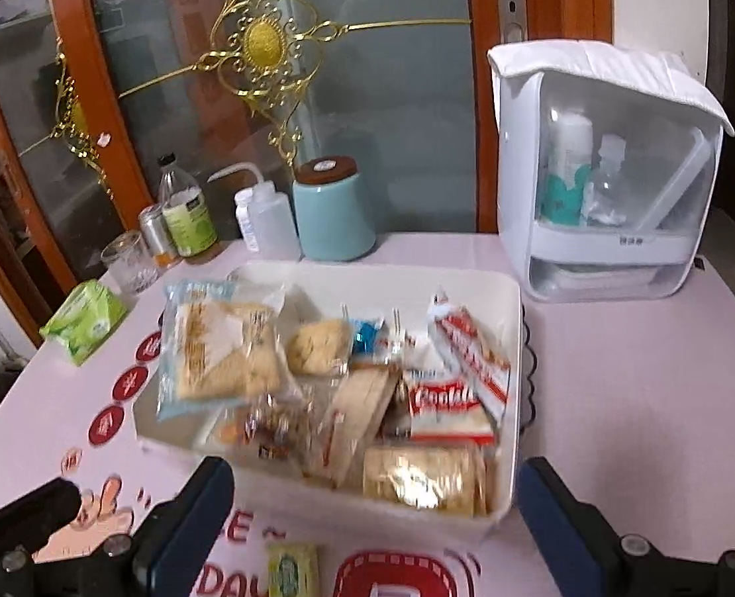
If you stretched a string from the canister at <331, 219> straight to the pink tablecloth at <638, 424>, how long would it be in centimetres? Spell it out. Forty-three centimetres
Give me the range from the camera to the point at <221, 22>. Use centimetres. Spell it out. Forty-seven centimetres
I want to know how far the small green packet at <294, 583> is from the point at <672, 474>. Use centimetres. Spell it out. Thirty-three centimetres
